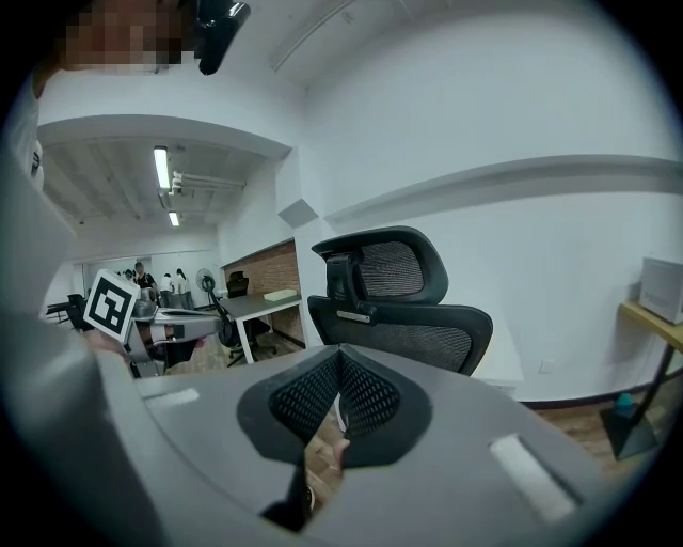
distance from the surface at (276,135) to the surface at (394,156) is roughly 38.2 inches
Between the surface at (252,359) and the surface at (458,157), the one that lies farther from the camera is the surface at (252,359).
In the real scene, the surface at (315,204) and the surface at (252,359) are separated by 61.3 inches, point to point.
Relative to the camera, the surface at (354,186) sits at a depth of 40.0 inches.
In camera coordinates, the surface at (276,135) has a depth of 40.8 inches.
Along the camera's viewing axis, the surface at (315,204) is 47.2 inches out.
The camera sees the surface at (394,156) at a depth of 31.9 inches.
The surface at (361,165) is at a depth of 37.7 inches.
